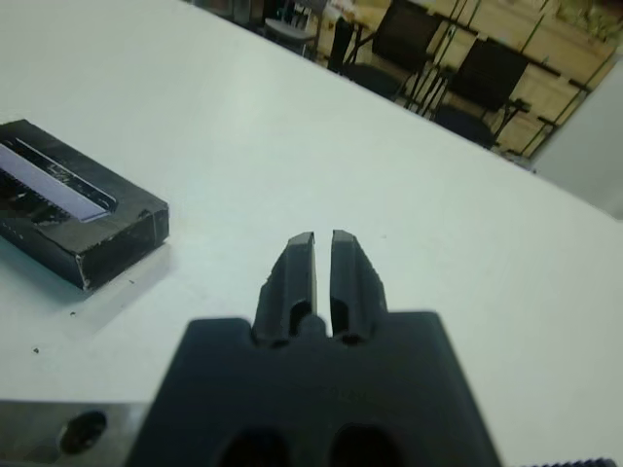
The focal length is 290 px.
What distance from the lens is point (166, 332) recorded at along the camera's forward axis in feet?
0.481

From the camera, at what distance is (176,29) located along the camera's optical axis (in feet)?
1.500

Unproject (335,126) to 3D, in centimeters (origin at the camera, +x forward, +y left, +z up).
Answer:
(39.3, -1.9, 16.7)

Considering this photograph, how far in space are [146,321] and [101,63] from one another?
32.6cm

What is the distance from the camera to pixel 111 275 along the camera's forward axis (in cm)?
15.4

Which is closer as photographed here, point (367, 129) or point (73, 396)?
point (73, 396)

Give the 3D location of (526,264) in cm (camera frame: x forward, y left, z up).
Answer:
(31.3, -22.2, -1.6)

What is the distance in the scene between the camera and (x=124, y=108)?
266mm

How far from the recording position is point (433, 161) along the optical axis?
0.430 metres

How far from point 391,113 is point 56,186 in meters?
0.504

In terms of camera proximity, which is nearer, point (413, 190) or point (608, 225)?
point (413, 190)

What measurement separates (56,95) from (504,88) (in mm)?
2616

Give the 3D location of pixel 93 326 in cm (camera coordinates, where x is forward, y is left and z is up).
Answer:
(13.7, 10.9, -3.7)

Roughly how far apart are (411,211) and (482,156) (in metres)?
0.322

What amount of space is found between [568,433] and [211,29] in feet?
2.324

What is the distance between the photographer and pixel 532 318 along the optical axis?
0.252 m

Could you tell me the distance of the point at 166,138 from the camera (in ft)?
0.839

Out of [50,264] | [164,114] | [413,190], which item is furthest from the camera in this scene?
[413,190]

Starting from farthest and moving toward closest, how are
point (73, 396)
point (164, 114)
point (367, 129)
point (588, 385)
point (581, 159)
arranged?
1. point (581, 159)
2. point (367, 129)
3. point (164, 114)
4. point (588, 385)
5. point (73, 396)

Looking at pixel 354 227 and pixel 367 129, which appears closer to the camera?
pixel 354 227

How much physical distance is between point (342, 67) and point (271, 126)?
2.195 metres

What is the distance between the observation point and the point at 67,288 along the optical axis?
145mm

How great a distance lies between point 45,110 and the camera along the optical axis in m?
0.229
